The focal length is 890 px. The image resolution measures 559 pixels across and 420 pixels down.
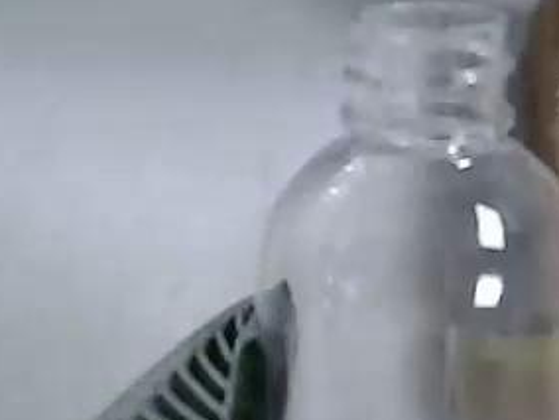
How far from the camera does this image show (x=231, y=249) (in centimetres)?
28.0

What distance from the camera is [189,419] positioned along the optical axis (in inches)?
4.00

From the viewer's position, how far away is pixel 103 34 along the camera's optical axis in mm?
315

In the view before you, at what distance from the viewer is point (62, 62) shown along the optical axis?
1.016 feet

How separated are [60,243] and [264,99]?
80 millimetres

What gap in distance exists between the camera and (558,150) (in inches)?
11.01

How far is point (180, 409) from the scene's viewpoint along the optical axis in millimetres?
103

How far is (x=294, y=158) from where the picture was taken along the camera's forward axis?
0.963 ft

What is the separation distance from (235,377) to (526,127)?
0.213 meters

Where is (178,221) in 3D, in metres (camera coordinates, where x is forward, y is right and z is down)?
(0.284, -0.031, 0.004)

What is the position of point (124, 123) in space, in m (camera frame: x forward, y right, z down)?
(0.299, -0.051, -0.029)

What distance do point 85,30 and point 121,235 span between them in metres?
0.080

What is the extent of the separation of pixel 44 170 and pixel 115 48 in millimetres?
51

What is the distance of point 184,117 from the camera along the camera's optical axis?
0.300 m
